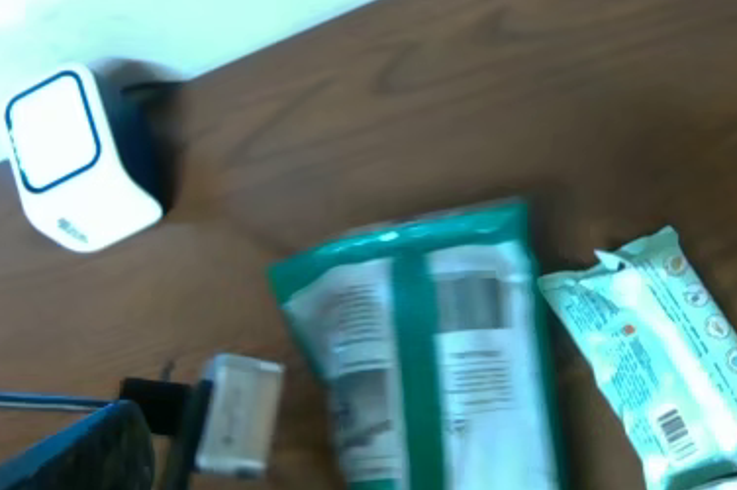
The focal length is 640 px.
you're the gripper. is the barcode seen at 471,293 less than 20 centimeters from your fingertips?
nope
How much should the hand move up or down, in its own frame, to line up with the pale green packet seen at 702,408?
down by 14.8 centimeters
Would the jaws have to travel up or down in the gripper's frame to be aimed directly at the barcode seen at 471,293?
down
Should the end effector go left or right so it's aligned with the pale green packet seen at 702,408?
right
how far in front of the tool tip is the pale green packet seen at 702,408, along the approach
18.1 centimeters
